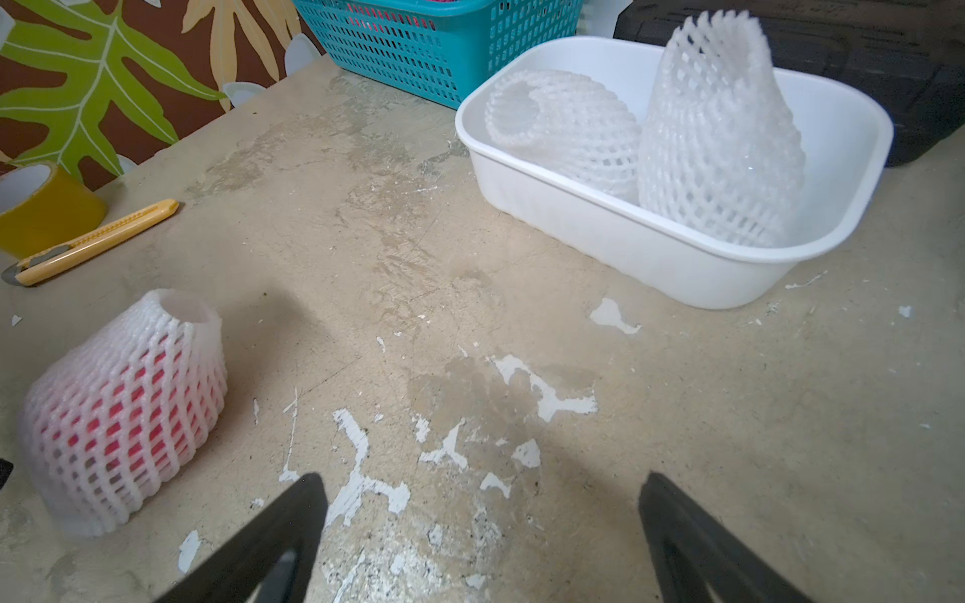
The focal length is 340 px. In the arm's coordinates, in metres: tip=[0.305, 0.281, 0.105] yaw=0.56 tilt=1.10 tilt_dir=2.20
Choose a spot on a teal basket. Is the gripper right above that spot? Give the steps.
Teal basket: pixel (430, 48)
Going straight down, the gripper lands at: (506, 527)
Error right in the picture: about -0.053 m
Error up in the picture: about 0.354 m
Picture right, in the arm's axes = (cos(yaw), sin(yaw)) = (cos(0.56), sin(0.56)) = (0.847, 0.531)
Picture up, in the arm's axes = (-sin(yaw), cos(yaw)) = (-0.531, 0.847)
Move = error right * picture right + error up * picture up = -0.053 * (0.847, 0.531) + 0.354 * (-0.531, 0.847) = (-0.233, 0.272) m
Goal = tip + move = (0.305, 0.281) + (-0.233, 0.272) = (0.072, 0.553) m
Distance to move = sqrt((-0.233)^2 + 0.272^2) = 0.358 m
Lined up (within 0.02 m)? 0.358 >= 0.02, so no
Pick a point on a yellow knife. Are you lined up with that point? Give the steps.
Yellow knife: pixel (122, 227)
Going straight down, the gripper lands at: (506, 527)
Error right in the picture: about -0.373 m
Error up in the picture: about 0.236 m
Picture right, in the arm's axes = (cos(yaw), sin(yaw)) = (cos(0.56), sin(0.56)) = (0.847, 0.531)
Picture up, in the arm's axes = (-sin(yaw), cos(yaw)) = (-0.531, 0.847)
Move = error right * picture right + error up * picture up = -0.373 * (0.847, 0.531) + 0.236 * (-0.531, 0.847) = (-0.441, 0.002) m
Goal = tip + move = (0.305, 0.281) + (-0.441, 0.002) = (-0.136, 0.283) m
Distance to move = sqrt((-0.441)^2 + 0.002^2) = 0.441 m
Lined up (within 0.02 m)? 0.441 >= 0.02, so no
